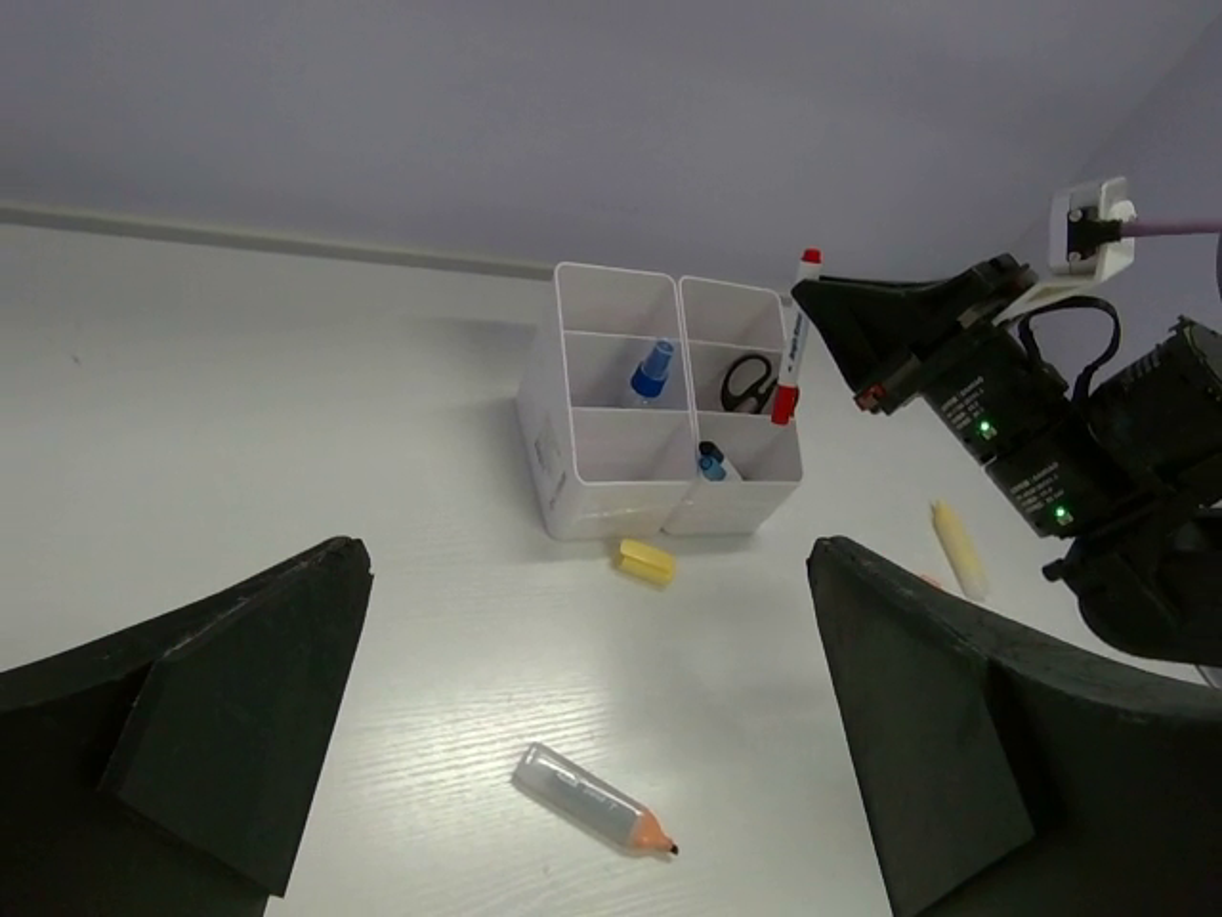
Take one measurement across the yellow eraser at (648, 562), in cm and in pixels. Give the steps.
True size ≈ 4.1 cm
Edge pixels: (619, 551), (672, 572)
Size in the image = √((672 - 619)² + (572 - 551)²) = 57 px
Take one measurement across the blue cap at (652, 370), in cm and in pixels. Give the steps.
True size ≈ 4.0 cm
Edge pixels: (641, 393), (668, 340)
Size in the image = √((668 - 641)² + (393 - 340)²) = 59 px
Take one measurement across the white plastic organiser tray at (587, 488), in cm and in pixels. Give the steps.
True size ≈ 18.7 cm
Edge pixels: (653, 274), (663, 528)
Size in the image = √((663 - 653)² + (528 - 274)²) = 254 px
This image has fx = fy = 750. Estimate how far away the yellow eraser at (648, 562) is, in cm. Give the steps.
Distance = focal length × true size / size in the image = 750 × 4.1 / 57 = 53.9 cm
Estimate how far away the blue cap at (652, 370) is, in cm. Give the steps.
Distance = focal length × true size / size in the image = 750 × 4.0 / 59 = 50.8 cm
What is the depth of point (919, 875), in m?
0.101
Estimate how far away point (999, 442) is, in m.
0.390
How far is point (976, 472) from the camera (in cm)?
77.2
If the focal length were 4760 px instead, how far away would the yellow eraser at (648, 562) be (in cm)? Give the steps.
Distance = focal length × true size / size in the image = 4760 × 4.1 / 57 = 342.4 cm
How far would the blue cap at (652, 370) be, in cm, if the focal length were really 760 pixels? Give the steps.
Distance = focal length × true size / size in the image = 760 × 4.0 / 59 = 51.5 cm
